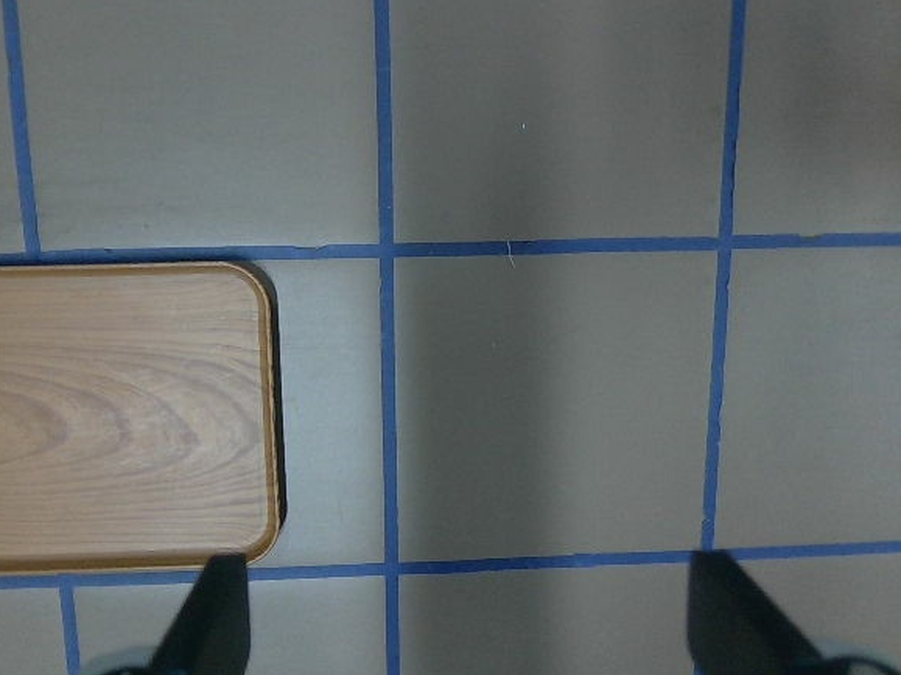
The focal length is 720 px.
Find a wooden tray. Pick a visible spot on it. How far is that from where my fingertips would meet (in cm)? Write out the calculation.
Where the fingertips would meet: pixel (462, 568), depth: about 16.0 cm
Wooden tray: pixel (89, 405), depth: about 51.3 cm
Ahead = object depth - fingertip depth = 51.3 - 16.0 = 35.3 cm
Right of the fingertips: about -24.0 cm
Down from the fingertips: about 1.2 cm
Distance = sqrt(ahead^2 + right^2 + down^2) = sqrt(35.3^2 + (-24.0)^2 + 1.2^2) = 42.7 cm
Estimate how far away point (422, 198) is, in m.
0.503
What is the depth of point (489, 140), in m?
0.499
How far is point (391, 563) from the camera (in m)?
0.546
